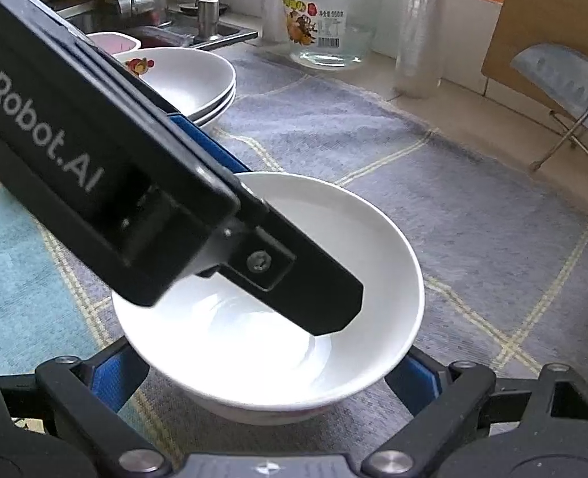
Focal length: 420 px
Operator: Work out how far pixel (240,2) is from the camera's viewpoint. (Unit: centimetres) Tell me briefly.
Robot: Estimated at 62.4 centimeters.
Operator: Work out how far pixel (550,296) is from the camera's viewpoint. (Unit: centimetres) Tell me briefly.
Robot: Estimated at 21.3 centimeters.
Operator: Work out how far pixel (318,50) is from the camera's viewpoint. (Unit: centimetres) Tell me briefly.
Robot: Estimated at 42.7 centimeters.
